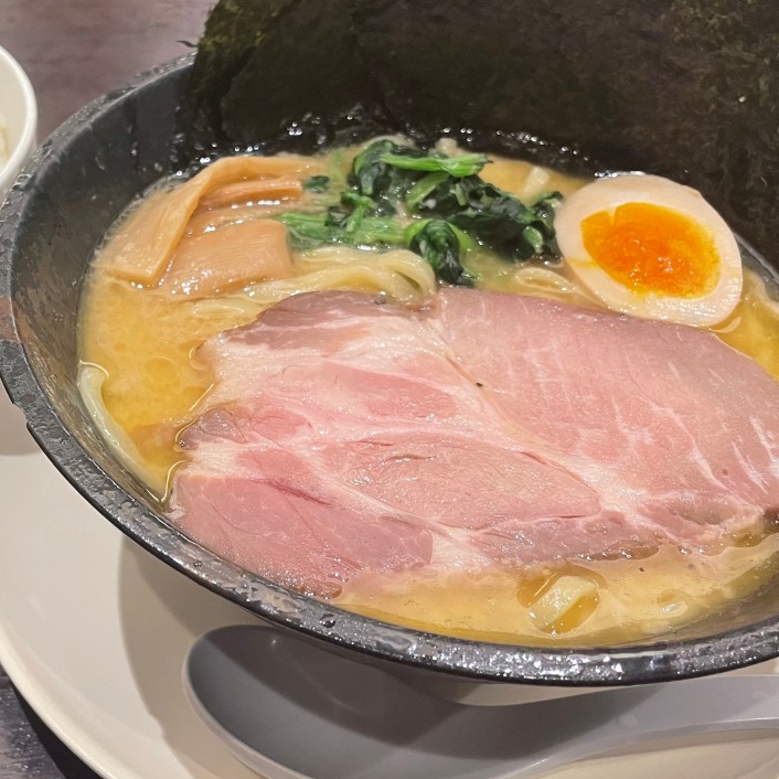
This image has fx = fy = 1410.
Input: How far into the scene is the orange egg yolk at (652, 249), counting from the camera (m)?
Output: It's roughly 0.346 m from the lens.
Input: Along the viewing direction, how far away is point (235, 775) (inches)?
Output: I'd estimate 11.0 in.
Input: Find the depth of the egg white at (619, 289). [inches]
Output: Looks like 13.4 in.
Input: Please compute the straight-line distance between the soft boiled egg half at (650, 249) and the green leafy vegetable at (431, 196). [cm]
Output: I get 5.5 cm.
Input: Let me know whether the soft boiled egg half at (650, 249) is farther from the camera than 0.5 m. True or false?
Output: False.
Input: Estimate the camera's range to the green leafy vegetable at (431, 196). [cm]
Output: Somewhere near 35.6 cm.
